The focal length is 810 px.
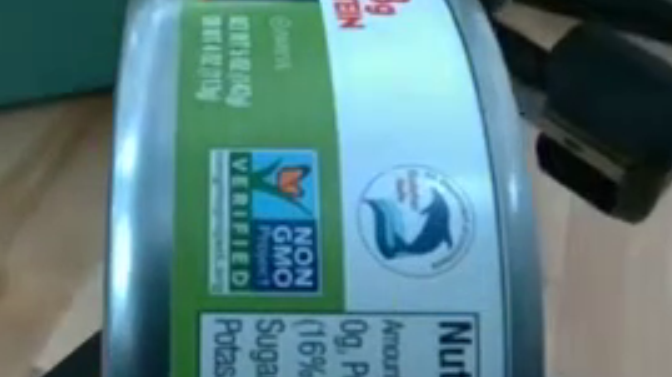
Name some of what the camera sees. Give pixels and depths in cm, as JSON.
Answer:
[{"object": "short round can", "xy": [331, 283], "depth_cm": 6.2}]

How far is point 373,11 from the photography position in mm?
81

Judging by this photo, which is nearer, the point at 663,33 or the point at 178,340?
the point at 178,340

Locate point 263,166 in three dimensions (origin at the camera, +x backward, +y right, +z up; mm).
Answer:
(-66, -6, 2)

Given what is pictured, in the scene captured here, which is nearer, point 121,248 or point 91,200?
point 121,248

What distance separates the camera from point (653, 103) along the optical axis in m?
0.208

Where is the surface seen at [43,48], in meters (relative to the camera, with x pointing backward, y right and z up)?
(-0.325, -0.123, 0.059)

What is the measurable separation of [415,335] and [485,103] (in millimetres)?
22

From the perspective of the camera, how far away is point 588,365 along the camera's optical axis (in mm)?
326

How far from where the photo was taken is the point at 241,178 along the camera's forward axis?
0.065m

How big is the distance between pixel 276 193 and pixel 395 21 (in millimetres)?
25

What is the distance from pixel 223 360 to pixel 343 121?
0.022m

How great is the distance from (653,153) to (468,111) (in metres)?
0.150

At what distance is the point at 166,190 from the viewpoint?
6.5 cm

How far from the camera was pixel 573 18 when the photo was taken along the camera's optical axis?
499mm

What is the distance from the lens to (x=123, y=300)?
0.062m

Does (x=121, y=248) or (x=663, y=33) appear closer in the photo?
(x=121, y=248)

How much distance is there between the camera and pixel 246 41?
0.075 meters
